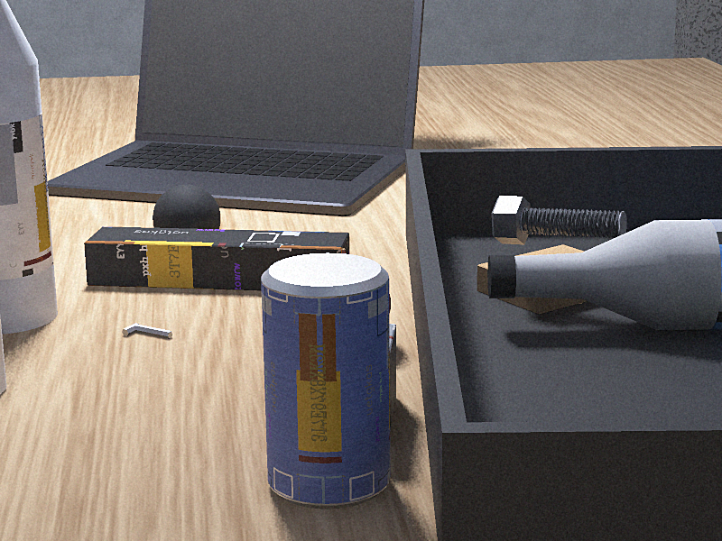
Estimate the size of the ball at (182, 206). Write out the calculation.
Real size ≈ 5.2 cm
Opposite edges: (154, 206), (217, 206)
Apparent size = 217 - 154 = 63 px
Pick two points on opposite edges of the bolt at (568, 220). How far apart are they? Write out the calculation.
Real size ≈ 9.5 cm
Opposite edges: (492, 220), (626, 220)
Apparent size = 626 - 492 = 134 px
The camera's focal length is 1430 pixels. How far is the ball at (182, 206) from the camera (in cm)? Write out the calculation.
Distance from the camera = focal length × real size / apparent size = 1430 × 5.2 / 63 = 118.0 cm
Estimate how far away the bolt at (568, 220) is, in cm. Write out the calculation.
Distance from the camera = focal length × real size / apparent size = 1430 × 9.5 / 134 = 101.4 cm
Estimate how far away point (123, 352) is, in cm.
97.2
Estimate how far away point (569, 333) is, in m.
0.990
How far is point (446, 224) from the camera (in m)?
1.232
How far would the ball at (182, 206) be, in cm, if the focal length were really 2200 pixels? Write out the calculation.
Distance from the camera = focal length × real size / apparent size = 2200 × 5.2 / 63 = 181.6 cm
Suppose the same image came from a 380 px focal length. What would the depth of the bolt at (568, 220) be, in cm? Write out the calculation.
Distance from the camera = focal length × real size / apparent size = 380 × 9.5 / 134 = 26.9 cm
